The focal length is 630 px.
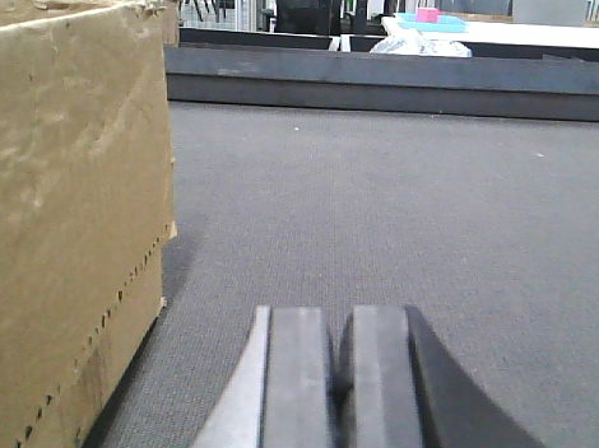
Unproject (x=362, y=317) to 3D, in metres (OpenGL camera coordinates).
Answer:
(0.011, -0.016, -0.106)

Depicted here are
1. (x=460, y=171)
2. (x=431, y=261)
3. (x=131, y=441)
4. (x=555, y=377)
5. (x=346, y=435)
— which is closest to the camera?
(x=346, y=435)

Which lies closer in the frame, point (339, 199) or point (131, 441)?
point (131, 441)

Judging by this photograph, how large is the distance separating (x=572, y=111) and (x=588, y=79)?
0.171 feet

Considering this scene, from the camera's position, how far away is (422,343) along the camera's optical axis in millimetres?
101

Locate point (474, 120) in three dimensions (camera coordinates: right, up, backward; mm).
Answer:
(260, 154, -912)

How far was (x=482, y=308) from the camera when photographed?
17.53 inches

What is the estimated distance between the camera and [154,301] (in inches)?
15.09

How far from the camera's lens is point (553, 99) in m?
0.933

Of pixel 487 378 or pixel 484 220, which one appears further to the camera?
pixel 484 220

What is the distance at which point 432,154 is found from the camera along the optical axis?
0.761 m

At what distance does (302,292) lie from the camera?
46.3 cm

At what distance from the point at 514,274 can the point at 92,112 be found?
1.139 ft

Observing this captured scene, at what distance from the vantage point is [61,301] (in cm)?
28.5

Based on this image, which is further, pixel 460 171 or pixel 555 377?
pixel 460 171

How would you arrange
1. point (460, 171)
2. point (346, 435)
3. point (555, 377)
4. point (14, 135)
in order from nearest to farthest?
point (346, 435), point (14, 135), point (555, 377), point (460, 171)

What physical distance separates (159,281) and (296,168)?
30.9 centimetres

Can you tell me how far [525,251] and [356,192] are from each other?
18.5cm

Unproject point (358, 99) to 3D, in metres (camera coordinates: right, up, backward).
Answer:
(0.092, 0.194, -0.966)

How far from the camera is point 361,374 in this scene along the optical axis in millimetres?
94

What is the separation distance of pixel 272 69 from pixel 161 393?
2.325 ft

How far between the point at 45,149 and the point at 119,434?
0.141 m

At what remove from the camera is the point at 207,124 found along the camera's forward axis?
2.860ft
